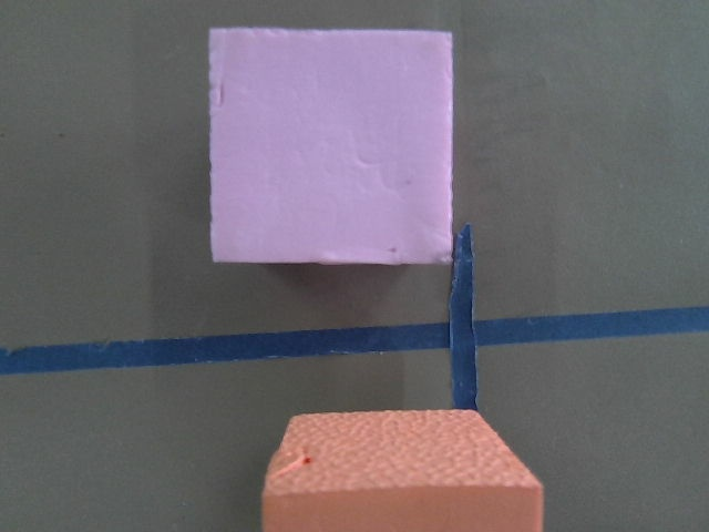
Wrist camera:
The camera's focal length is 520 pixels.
From the viewpoint of this photo, the pink block near x=332, y=144 is 0.129 metres away.
The z-distance from the camera to the spot at x=548, y=462 is 0.195 metres.
In this photo, of the spot at x=353, y=191 and the spot at x=124, y=337, the more distant one is the spot at x=124, y=337.
From the orange block near x=401, y=472 to the pink block near x=332, y=144 it is 0.079 metres.
Measured from the camera, the closer of the spot at x=576, y=515 and the orange block near x=401, y=472 is the orange block near x=401, y=472.
From the viewpoint of this photo, the spot at x=458, y=227 is 0.191 metres away.
Of the two, the spot at x=82, y=388 and the spot at x=286, y=128, the farther is the spot at x=82, y=388.
Straight-line distance, the spot at x=124, y=337 to the spot at x=458, y=227: 0.127 metres.
